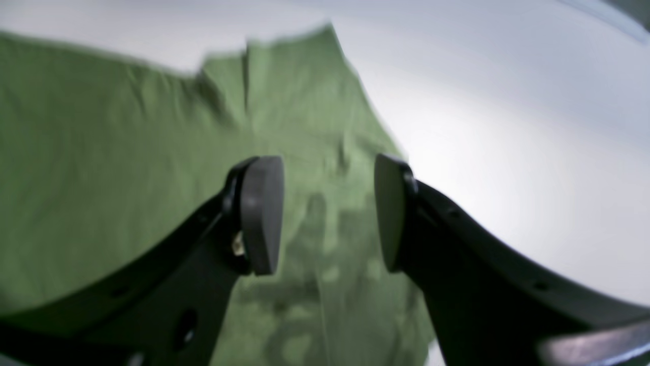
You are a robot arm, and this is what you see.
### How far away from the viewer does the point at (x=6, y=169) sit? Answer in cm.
Approx. 24.4cm.

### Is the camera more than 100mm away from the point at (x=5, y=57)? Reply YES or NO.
YES.

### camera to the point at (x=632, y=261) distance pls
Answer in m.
Approx. 0.291m.

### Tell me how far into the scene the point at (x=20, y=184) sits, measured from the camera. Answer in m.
Approx. 0.241m.

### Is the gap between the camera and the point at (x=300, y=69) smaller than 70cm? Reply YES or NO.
YES.

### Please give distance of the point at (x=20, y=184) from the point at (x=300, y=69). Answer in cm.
Approx. 28.3cm.

